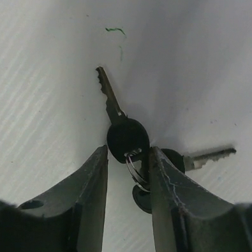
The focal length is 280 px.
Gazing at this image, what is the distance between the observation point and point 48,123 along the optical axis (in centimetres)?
15.3

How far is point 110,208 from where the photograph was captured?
0.17 meters

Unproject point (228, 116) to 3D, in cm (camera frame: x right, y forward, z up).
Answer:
(5.8, 15.4, 0.5)

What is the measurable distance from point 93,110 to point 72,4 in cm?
5.5

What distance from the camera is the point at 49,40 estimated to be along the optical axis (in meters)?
0.14

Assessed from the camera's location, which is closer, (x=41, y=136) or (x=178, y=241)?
(x=178, y=241)

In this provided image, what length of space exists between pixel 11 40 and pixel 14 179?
0.08 m

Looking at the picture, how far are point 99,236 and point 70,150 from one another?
0.177 ft

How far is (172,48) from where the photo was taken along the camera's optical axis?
5.67 inches

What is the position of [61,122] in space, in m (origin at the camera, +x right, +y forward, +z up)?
(-0.035, 0.153, 0.002)

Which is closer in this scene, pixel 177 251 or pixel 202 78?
pixel 177 251

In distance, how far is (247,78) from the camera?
5.86 inches

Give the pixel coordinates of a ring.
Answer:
[136, 172]

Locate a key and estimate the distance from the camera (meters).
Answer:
(120, 120), 0.152 meters

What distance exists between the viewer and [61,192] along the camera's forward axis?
0.282 ft

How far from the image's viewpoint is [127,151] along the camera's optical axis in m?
0.15

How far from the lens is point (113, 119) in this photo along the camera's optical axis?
0.500ft

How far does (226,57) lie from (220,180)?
0.07 m

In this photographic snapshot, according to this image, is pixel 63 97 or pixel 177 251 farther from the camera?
pixel 63 97
